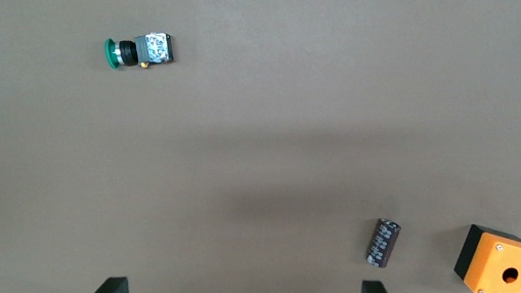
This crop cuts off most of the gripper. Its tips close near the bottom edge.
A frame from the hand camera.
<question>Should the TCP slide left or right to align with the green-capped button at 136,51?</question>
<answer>Left!</answer>
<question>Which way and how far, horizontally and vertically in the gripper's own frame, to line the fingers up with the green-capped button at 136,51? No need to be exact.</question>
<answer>Move 16cm to the left and 14cm up.</answer>
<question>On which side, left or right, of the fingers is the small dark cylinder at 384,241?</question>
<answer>The answer is right.</answer>
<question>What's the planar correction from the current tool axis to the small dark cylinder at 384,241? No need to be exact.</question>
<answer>It's 16cm to the right and 11cm down.</answer>
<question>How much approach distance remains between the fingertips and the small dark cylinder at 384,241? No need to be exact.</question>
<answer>36cm or so.</answer>
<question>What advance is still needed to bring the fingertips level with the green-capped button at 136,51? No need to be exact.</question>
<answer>36cm in the pointing direction.</answer>
